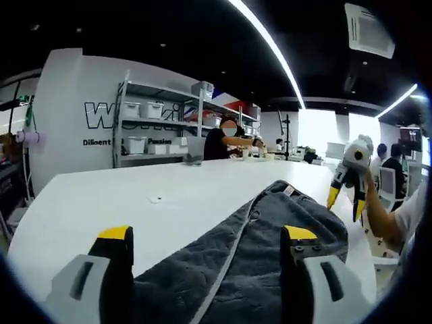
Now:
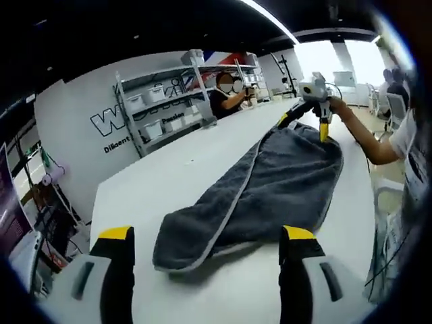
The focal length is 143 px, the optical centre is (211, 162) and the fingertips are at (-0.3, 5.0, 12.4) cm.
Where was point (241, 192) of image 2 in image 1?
[221, 281]
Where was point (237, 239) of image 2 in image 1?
out of view
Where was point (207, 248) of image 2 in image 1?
out of view
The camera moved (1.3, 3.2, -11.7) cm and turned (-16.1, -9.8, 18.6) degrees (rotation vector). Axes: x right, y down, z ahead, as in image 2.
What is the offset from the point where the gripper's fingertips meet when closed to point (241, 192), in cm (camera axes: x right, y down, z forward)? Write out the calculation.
Same point in image 1: (221, 281)
Lens distortion: too large to triangulate
Depth by eye ≈ 26.8 cm
Right of the camera ≈ 6.0 cm
Down from the camera ≈ 5.6 cm
Offset = (right, down, depth) - fingertips = (6.0, 5.6, 26.8) - (-0.3, 5.0, 12.4) = (6.3, 0.6, 14.4) cm
Between the fingers? no
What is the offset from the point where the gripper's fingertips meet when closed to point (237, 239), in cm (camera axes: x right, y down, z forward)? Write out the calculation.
Same point in image 1: out of view, so can't triangulate
Depth by eye ≈ 17.3 cm
Right of the camera ≈ 3.7 cm
Down from the camera ≈ 10.6 cm
Offset = (right, down, depth) - fingertips = (3.7, 10.6, 17.3) - (-0.3, 5.0, 12.4) = (4.0, 5.6, 4.9) cm
Between the fingers? no
